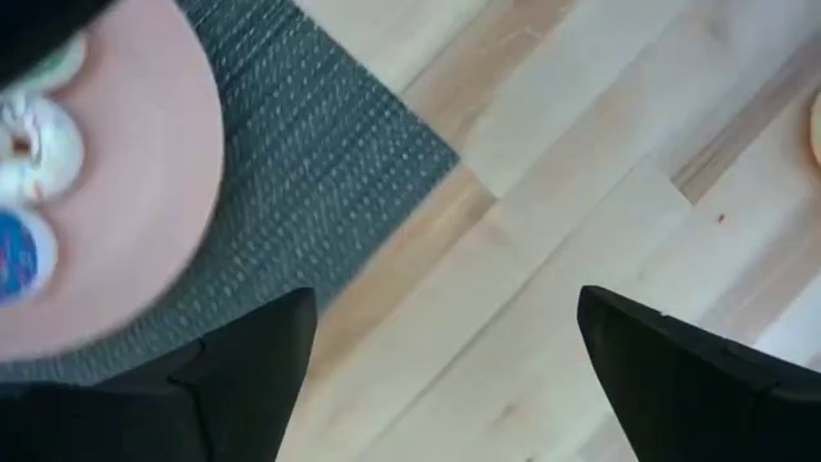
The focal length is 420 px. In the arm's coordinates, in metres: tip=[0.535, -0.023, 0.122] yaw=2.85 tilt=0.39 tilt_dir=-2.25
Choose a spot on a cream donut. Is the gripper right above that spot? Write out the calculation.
Cream donut: pixel (41, 162)
Going straight down, the gripper lands at: (399, 273)
Offset right in the image ≈ -0.164 m
Offset up in the image ≈ 0.053 m
Image right, in the arm's axes = (cos(yaw), sin(yaw)) = (cos(2.85), sin(2.85)) = (-0.958, 0.287)
Image up, in the arm's axes = (-sin(yaw), cos(yaw)) = (-0.287, -0.958)
Move = offset right * image right + offset up * image up = -0.164 * (-0.958, 0.287) + 0.053 * (-0.287, -0.958) = (0.142, -0.098) m
New position = tip + move = (0.535, -0.023) + (0.142, -0.098) = (0.677, -0.121) m
Length of the move = sqrt(0.142^2 + (-0.098)^2) = 0.173 m
Lined up (within 0.02 m)? 0.173 >= 0.02, so no
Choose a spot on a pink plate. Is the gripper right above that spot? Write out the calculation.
Pink plate: pixel (130, 218)
Going straight down, the gripper lands at: (399, 273)
Offset right in the image ≈ -0.135 m
Offset up in the image ≈ 0.028 m
Image right, in the arm's axes = (cos(yaw), sin(yaw)) = (cos(2.85), sin(2.85)) = (-0.958, 0.287)
Image up, in the arm's axes = (-sin(yaw), cos(yaw)) = (-0.287, -0.958)
Move = offset right * image right + offset up * image up = -0.135 * (-0.958, 0.287) + 0.028 * (-0.287, -0.958) = (0.121, -0.066) m
New position = tip + move = (0.535, -0.023) + (0.121, -0.066) = (0.656, -0.089) m
Length of the move = sqrt(0.121^2 + (-0.066)^2) = 0.138 m
Lined up (within 0.02 m)? 0.138 >= 0.02, so no
